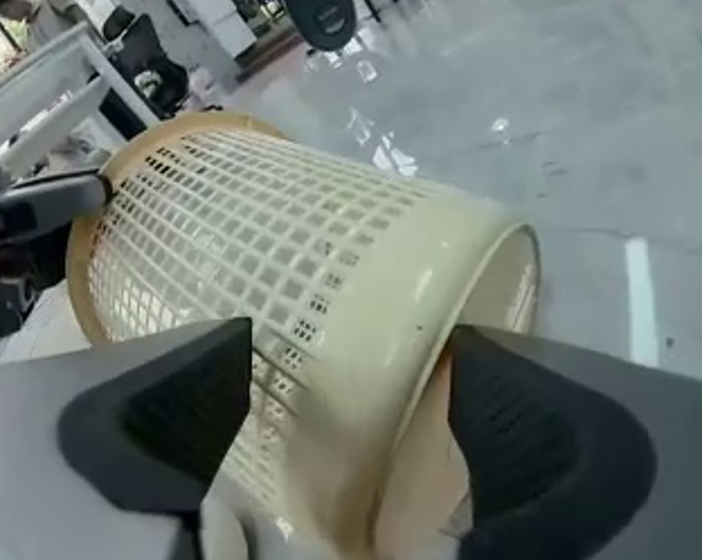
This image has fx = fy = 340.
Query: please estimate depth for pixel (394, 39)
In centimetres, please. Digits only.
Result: 96.8
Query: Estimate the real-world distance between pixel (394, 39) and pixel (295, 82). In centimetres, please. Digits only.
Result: 65.5
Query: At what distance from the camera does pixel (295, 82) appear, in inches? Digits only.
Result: 56.7
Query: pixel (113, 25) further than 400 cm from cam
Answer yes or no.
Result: No.
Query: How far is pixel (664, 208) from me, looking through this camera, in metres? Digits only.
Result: 0.230
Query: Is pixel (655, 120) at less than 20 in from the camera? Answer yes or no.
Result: Yes.
